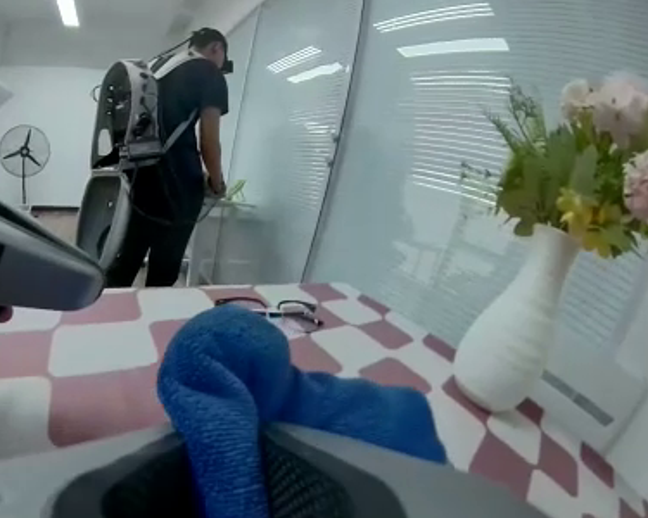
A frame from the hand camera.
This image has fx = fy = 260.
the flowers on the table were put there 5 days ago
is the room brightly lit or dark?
brightly lit
Let me know the depth of the cloth at pixel (225, 387). In inches, please.
3.3 inches
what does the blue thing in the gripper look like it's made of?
it looks like soft, fuzzy fabric, like terry or microfiber.
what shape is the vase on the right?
it's tall and curvy, with a rounded lower body that narrows to a long neck.
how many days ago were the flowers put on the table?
they were put there 5 days ago.
